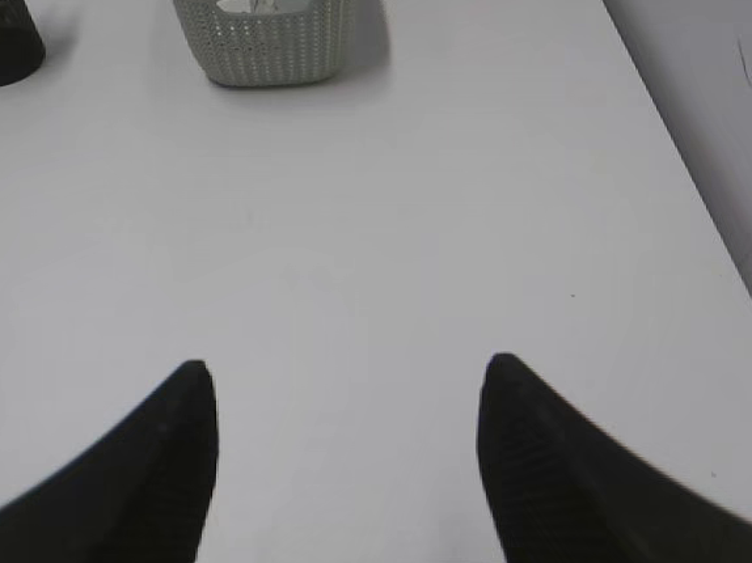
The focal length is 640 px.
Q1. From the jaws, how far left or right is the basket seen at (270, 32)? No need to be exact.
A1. 5cm to the left

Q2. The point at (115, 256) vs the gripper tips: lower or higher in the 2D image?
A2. higher

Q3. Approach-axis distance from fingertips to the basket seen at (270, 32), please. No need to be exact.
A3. 42cm

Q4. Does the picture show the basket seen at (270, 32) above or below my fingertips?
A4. above

